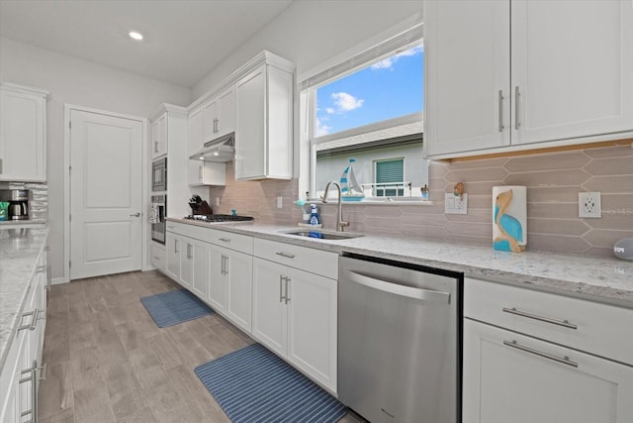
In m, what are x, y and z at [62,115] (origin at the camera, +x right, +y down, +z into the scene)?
(-3.41, -1.29, 3.99)

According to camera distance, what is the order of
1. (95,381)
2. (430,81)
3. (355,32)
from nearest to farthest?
1. (430,81)
2. (95,381)
3. (355,32)

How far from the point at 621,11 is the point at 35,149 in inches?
207

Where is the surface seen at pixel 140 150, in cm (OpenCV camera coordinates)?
(-274, -96, 463)

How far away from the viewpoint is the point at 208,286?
2.93 metres

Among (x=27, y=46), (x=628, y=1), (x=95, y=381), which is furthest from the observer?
(x=27, y=46)

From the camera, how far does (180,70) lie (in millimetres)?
4434

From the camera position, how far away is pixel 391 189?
88.4 inches

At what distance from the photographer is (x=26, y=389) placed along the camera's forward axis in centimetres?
107

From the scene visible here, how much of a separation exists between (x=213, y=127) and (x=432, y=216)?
285cm

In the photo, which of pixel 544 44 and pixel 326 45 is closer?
pixel 544 44

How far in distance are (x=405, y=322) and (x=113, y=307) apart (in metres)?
3.17

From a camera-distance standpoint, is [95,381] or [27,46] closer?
[95,381]

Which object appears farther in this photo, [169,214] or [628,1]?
[169,214]

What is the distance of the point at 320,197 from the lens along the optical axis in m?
2.78

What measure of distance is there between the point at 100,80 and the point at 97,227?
2103mm

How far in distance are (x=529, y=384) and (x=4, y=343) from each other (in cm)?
137

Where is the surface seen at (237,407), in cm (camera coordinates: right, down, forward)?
(-44, 109, 165)

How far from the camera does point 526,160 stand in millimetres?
1465

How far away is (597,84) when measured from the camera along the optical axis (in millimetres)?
1062

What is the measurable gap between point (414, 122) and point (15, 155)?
452 centimetres

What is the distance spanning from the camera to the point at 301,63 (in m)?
2.80

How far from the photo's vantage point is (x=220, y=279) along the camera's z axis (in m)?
2.71
